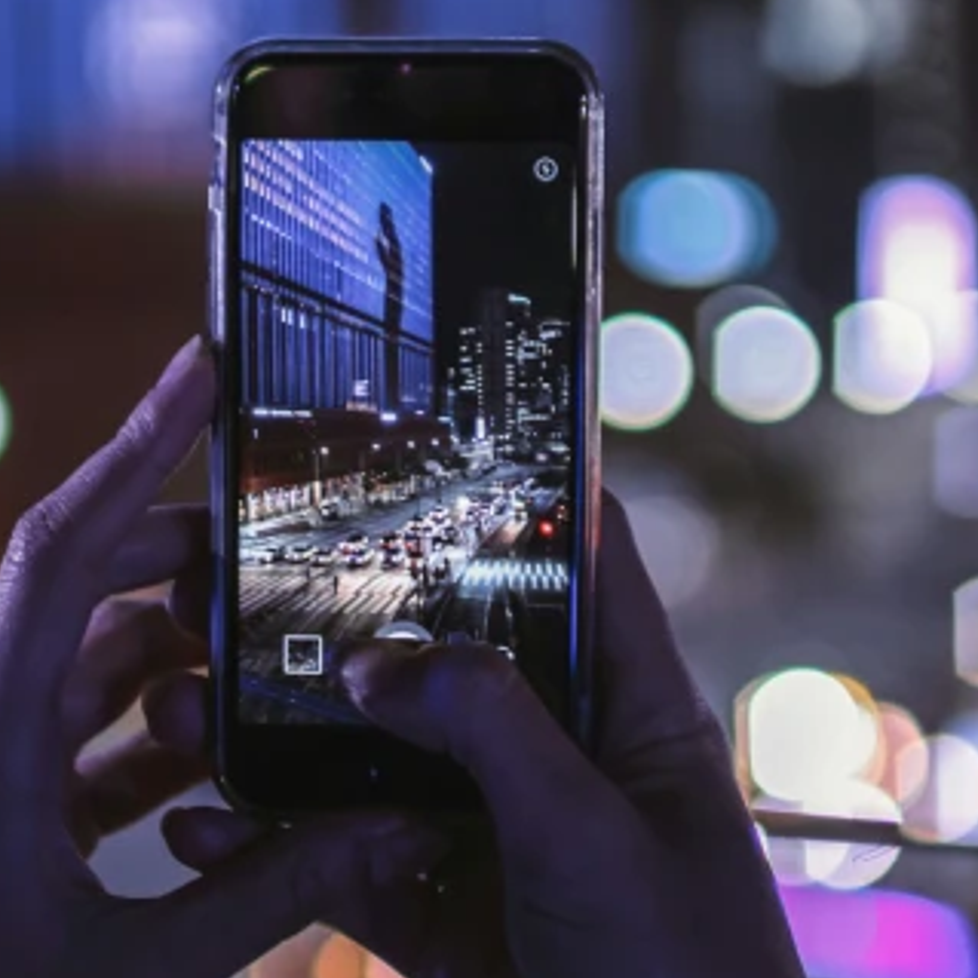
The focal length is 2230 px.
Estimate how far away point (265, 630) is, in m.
0.418
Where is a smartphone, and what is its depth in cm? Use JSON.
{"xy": [397, 390], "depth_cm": 41.8}
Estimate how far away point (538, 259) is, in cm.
41.4
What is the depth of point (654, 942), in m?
0.364
